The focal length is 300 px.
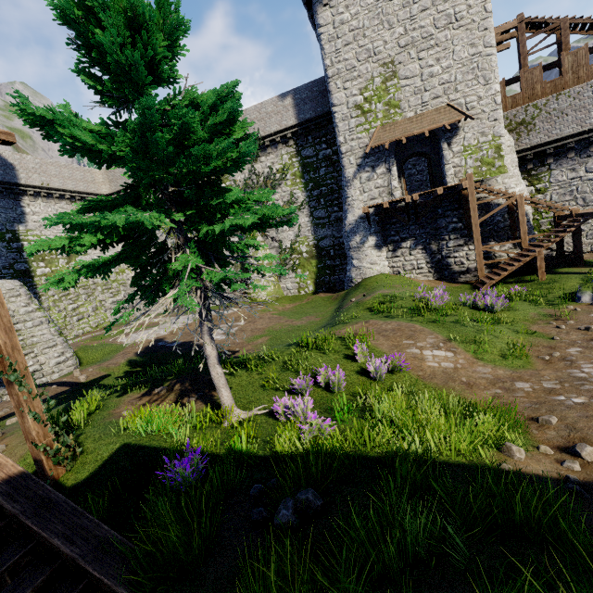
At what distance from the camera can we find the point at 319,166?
24312mm

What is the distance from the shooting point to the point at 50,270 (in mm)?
25453

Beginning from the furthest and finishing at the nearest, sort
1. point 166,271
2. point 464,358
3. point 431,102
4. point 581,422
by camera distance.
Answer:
point 431,102
point 464,358
point 166,271
point 581,422

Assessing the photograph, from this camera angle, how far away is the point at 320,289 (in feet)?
86.6

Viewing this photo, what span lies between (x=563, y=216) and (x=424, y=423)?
18.9 meters

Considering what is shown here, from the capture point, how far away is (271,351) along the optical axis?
1052 cm

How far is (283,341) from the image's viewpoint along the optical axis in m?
15.4

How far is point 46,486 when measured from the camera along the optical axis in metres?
3.66

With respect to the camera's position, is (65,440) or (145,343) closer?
(65,440)

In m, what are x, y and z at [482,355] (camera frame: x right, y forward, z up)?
(5.46, 8.71, -1.73)

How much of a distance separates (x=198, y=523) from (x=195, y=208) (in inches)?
232

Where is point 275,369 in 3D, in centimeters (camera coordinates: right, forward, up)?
(-69, 977, -240)

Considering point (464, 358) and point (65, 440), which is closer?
point (65, 440)

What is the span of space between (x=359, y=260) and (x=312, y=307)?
4967 millimetres

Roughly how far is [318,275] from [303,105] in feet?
44.5

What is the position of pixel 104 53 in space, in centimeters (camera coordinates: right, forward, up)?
(-366, 564, 462)

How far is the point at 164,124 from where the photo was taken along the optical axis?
22.3 feet

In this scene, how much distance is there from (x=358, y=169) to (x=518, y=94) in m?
11.0

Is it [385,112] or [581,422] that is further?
[385,112]

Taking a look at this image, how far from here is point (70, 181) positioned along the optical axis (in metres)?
27.7

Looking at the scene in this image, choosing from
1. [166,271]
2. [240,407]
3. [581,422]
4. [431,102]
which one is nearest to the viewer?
[581,422]

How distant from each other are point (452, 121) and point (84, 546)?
23141 mm

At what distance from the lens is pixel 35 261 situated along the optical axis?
24500mm
